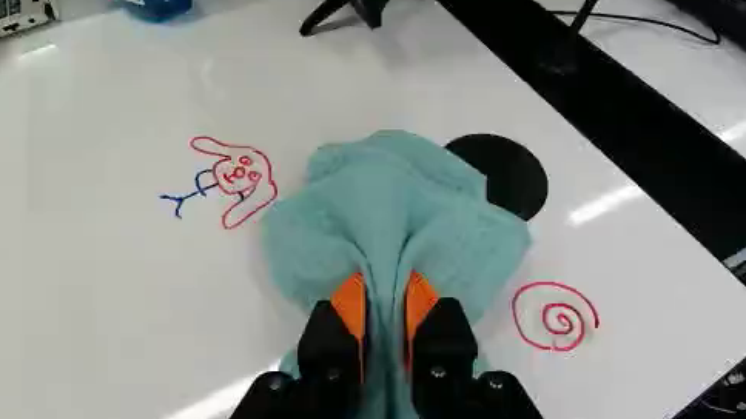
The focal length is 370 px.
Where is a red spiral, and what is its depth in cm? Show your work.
Location: (563, 331)
Edge pixels: (512, 316), (598, 316)
Span in pixels = 598 - 512 = 86 px
Physical span ~ 5.5 cm
Depth = focal length * physical span / span in pixels = 370 * 5.5 / 86 = 23.7 cm
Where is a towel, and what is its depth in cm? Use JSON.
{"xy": [395, 208], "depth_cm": 19.7}
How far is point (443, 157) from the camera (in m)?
0.235
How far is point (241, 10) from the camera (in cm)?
40.0
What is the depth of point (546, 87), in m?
0.370
